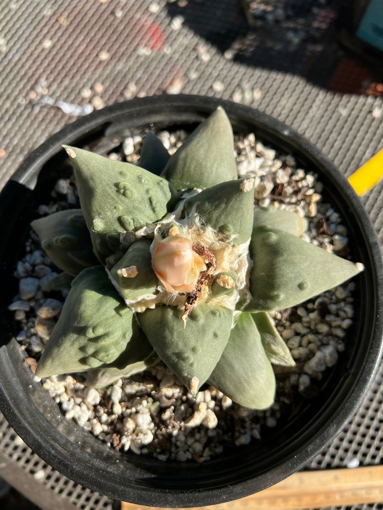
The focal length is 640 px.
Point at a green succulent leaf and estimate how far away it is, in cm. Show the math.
Position in the image: (117, 198)
Edges: (64, 147), (154, 222)
Size in the image = √((154 − 64)² + (222 − 147)²) = 117 px
Real size ≈ 3.5 cm
Depth = focal length × real size / size in the image = 640 × 3.5 / 117 = 19.1 cm
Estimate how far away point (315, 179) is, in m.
0.264
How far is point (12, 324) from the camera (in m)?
0.248
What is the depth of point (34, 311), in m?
0.253
